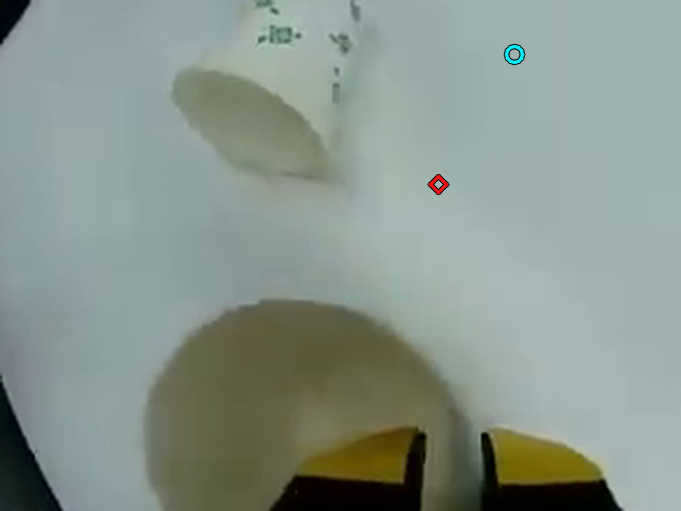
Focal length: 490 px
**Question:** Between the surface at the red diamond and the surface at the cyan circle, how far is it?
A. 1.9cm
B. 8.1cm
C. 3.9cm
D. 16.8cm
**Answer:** B.

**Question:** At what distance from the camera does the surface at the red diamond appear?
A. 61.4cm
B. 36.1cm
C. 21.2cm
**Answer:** C.

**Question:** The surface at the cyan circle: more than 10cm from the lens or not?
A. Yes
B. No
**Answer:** A.

